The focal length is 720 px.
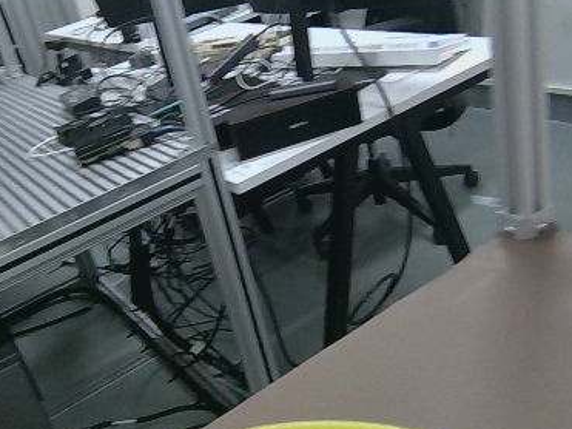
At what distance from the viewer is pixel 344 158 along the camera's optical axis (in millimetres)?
1294

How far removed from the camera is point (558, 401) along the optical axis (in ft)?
1.48

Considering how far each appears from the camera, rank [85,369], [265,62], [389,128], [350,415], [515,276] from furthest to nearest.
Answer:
[85,369] → [265,62] → [389,128] → [515,276] → [350,415]

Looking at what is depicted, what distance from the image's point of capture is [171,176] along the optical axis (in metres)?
1.09

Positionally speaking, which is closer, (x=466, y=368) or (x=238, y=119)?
(x=466, y=368)

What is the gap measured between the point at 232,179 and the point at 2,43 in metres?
1.12

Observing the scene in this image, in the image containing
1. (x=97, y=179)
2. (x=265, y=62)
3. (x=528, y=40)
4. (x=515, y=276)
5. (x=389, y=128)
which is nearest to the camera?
(x=528, y=40)

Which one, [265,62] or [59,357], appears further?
[59,357]

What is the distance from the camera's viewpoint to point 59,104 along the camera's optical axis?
1.57 metres

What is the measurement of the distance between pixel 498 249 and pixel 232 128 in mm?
663

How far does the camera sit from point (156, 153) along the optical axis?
113.1 centimetres

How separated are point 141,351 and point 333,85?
100.7 centimetres

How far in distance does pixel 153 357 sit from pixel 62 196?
88.6 cm

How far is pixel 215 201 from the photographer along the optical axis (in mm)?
1137

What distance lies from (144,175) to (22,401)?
1.704 feet

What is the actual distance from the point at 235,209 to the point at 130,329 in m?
0.96

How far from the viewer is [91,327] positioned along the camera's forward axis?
206.4 cm

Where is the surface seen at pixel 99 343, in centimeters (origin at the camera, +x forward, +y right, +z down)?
(198.1, -52.3, 36.1)

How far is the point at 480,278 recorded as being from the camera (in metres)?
0.58

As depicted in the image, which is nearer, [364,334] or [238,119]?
[364,334]

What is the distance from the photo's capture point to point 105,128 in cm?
118.1

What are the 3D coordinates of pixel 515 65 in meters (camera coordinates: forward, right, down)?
(0.546, 0.172, -0.111)

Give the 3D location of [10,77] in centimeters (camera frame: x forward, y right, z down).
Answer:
(199.2, -77.4, -38.3)
